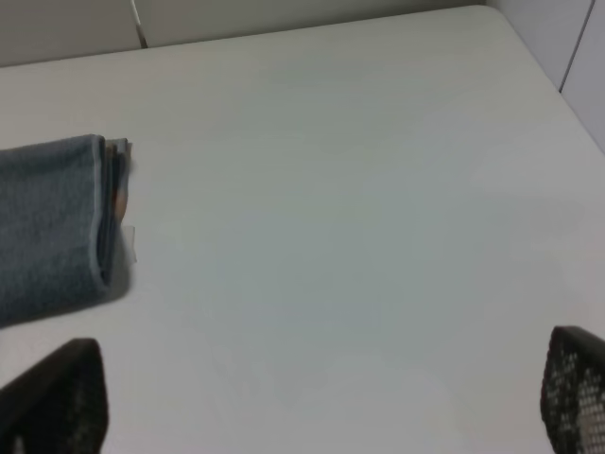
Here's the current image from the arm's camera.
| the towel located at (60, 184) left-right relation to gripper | Left. |
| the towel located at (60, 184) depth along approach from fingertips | 38.0 cm. |
